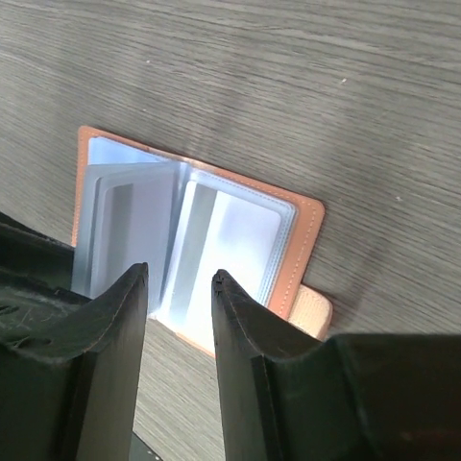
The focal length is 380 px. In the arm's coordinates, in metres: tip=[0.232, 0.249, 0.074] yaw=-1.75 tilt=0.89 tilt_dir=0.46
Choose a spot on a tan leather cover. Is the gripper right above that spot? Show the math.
Tan leather cover: pixel (310, 210)
Going straight down, the gripper lands at: (238, 250)
Error right in the image ≈ 0.034 m
Error up in the image ≈ 0.022 m
Image right, in the arm's axes = (cos(yaw), sin(yaw)) = (cos(-1.75), sin(-1.75)) = (-0.178, -0.984)
Image up, in the arm's axes = (-sin(yaw), cos(yaw)) = (0.984, -0.178)
Move = error right × image right + error up × image up = 0.034 × (-0.178, -0.984) + 0.022 × (0.984, -0.178) = (0.016, -0.037) m
Target = tip + move = (0.232, 0.249) + (0.016, -0.037) = (0.248, 0.212) m
Distance to move = √(0.016² + (-0.037)²) = 0.040 m
Lined up (within 0.02 m)? 0.040 ≥ 0.02, so no
